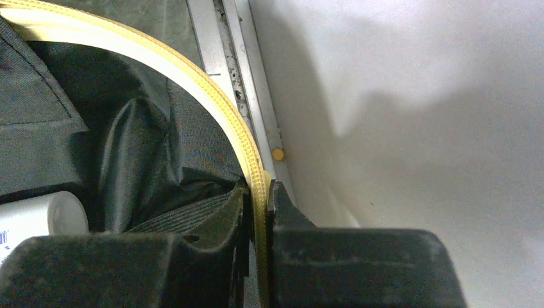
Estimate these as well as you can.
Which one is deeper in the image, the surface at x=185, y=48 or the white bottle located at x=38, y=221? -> surface at x=185, y=48
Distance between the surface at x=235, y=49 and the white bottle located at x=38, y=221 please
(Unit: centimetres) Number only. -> 17.7
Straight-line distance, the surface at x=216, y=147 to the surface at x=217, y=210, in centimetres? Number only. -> 6.4
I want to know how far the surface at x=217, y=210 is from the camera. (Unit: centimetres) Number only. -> 9.6
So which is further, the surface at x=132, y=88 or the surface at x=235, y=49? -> surface at x=235, y=49
